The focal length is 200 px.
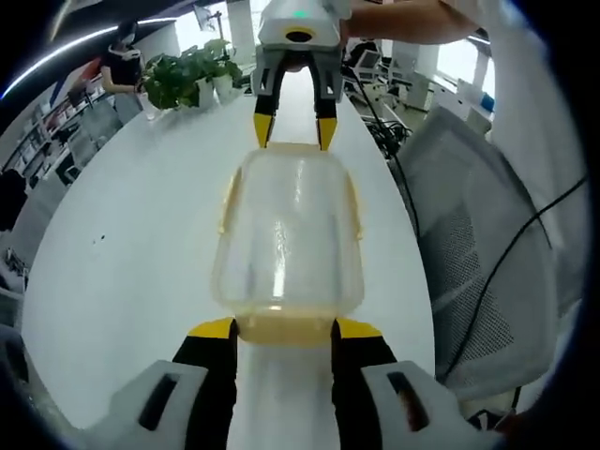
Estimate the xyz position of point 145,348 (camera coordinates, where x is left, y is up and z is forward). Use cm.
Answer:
(20.7, -16.8, 17.6)

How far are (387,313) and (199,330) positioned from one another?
8.01 inches

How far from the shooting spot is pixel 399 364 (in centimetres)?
5.7

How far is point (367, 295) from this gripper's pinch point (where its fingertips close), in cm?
13.2

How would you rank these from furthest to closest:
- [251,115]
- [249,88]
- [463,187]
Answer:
1. [249,88]
2. [251,115]
3. [463,187]

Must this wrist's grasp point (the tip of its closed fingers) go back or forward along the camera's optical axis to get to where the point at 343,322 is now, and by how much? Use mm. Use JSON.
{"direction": "back", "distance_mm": 23}

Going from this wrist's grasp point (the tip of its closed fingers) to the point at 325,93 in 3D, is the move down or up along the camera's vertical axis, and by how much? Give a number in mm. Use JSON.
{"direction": "up", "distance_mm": 201}

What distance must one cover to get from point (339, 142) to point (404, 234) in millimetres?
250

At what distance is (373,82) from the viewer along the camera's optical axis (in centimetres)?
205.9

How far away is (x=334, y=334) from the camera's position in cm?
9.5

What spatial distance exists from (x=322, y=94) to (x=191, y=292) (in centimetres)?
29.3

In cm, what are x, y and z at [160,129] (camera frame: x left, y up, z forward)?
(51.0, 36.9, 55.7)

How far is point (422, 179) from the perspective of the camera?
11.66 inches

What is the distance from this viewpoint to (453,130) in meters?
0.231

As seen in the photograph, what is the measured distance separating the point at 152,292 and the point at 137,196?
0.848ft

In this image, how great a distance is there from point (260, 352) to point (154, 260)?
216 mm

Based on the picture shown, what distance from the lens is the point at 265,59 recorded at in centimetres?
16.2

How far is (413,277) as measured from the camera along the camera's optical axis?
0.224 m

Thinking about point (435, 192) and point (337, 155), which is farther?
point (337, 155)

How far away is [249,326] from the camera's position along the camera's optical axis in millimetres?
108

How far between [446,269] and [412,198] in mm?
142

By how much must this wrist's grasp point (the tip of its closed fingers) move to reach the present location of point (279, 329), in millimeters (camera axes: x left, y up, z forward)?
(7, -13, -12)

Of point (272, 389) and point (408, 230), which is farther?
point (408, 230)

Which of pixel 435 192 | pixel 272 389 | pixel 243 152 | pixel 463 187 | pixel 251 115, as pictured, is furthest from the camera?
pixel 251 115

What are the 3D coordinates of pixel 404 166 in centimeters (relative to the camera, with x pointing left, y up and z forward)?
(-21.4, 11.9, 33.4)

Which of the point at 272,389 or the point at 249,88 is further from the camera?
the point at 249,88

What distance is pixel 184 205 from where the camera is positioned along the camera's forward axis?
31.5cm
